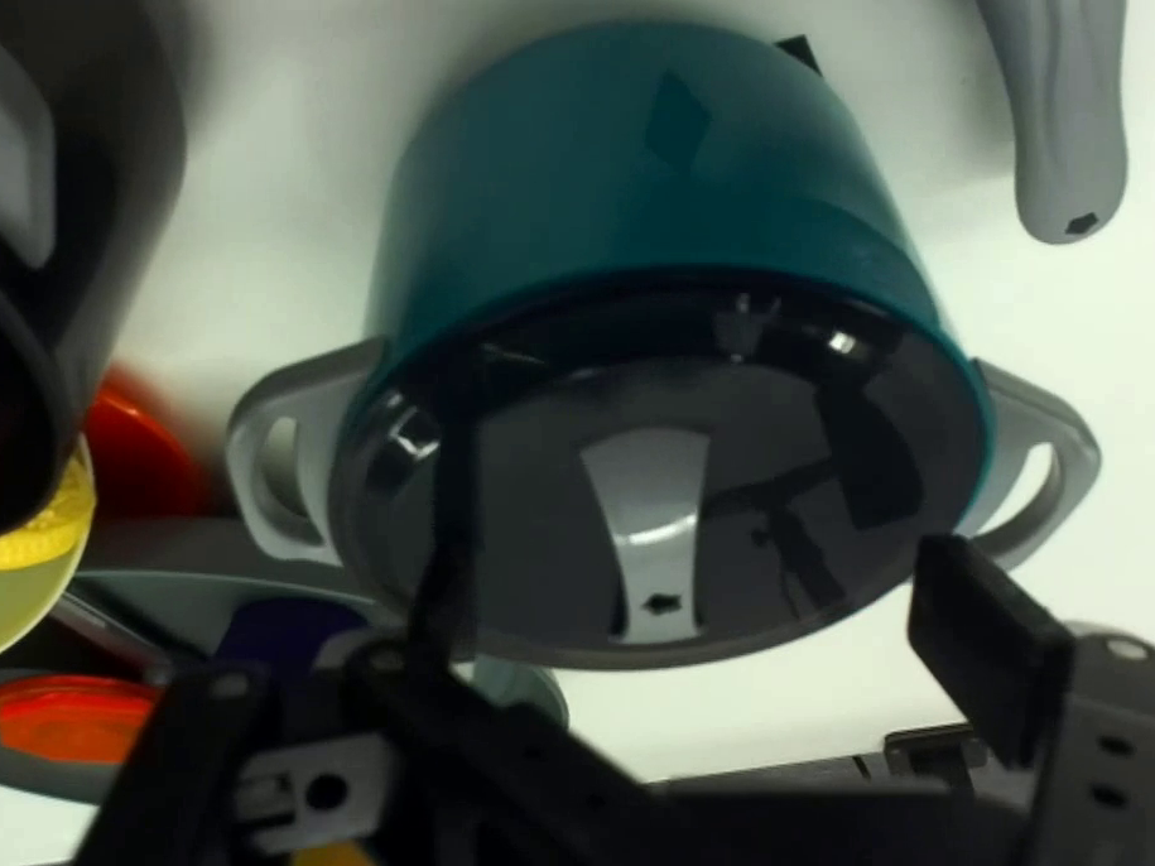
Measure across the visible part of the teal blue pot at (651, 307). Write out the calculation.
Physical size ≈ 12.2 cm
Edge pixels: (412, 139), (788, 637)
Size in the image = sqrt((788 - 412)^2 + (637 - 139)^2) = 624 px
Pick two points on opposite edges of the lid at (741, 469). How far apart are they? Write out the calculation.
Physical size ≈ 10.5 cm
Edge pixels: (334, 476), (982, 465)
Size in the image = sqrt((982 - 334)^2 + (476 - 465)^2) = 648 px
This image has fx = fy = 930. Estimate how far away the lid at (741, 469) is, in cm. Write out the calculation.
Distance from the camera = focal length * physical size / size in the image = 930 * 10.5 / 648 = 15.1 cm
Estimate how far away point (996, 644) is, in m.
0.134
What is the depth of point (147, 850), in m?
0.086
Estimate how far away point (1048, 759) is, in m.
0.091
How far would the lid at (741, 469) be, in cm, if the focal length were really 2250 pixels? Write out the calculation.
Distance from the camera = focal length * physical size / size in the image = 2250 * 10.5 / 648 = 36.5 cm
